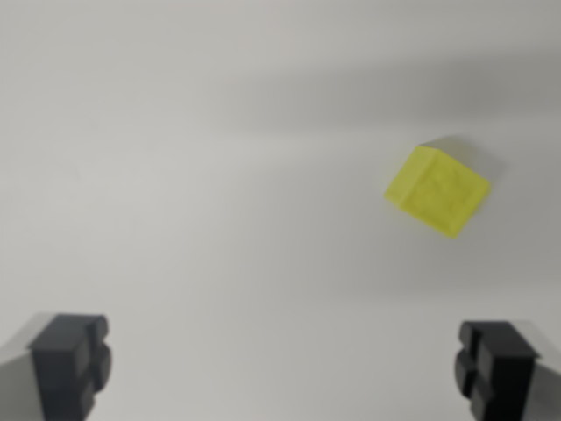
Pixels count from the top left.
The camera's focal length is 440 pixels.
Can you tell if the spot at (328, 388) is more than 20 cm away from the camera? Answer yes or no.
yes
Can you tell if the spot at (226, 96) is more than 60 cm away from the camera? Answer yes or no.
no
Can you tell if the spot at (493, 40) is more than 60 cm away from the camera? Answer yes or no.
no
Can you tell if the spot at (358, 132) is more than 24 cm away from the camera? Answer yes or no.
yes
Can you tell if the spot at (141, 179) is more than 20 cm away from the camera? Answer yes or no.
yes
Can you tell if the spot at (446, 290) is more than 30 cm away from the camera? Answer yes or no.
yes
